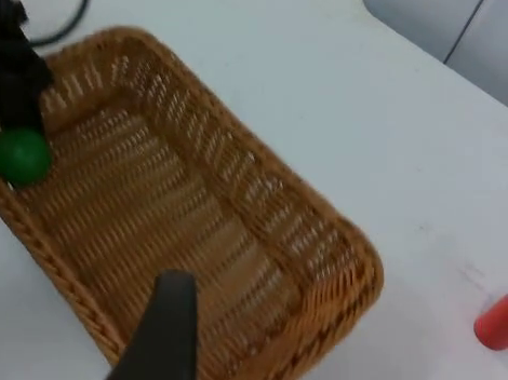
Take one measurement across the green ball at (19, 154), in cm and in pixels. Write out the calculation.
True size ≈ 4.5 cm
Opposite edges: (7, 131), (33, 182)
Size in pixels = √((33 − 7)² + (182 − 131)²) = 57 px
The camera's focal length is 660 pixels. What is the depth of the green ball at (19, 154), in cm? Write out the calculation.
Distance = focal length × true size ÷ size in pixels = 660 × 4.5 ÷ 57 = 52.1 cm
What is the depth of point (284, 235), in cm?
52.0
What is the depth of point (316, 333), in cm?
44.0
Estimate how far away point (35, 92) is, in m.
0.500
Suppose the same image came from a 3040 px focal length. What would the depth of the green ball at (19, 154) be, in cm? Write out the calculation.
Distance = focal length × true size ÷ size in pixels = 3040 × 4.5 ÷ 57 = 240.0 cm
